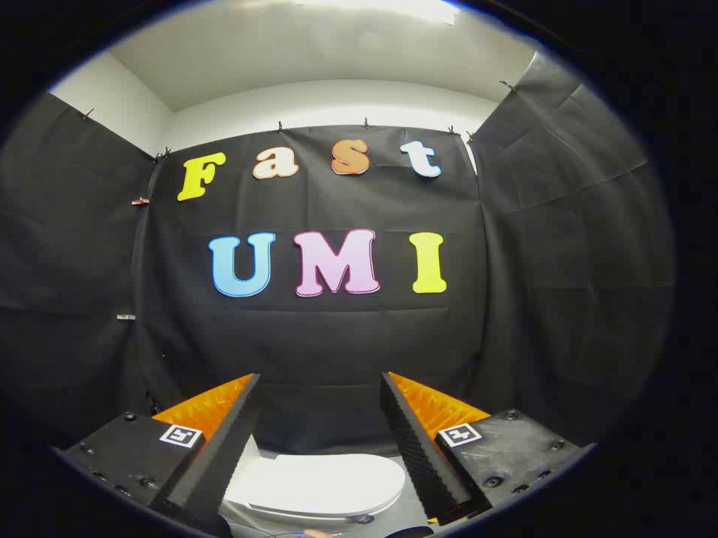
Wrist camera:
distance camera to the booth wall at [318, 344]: 0.96 m
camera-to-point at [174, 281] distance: 0.96 m
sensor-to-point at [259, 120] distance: 1.36 m
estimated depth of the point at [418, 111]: 1.46 m
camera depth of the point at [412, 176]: 1.26 m
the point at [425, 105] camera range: 1.49 m
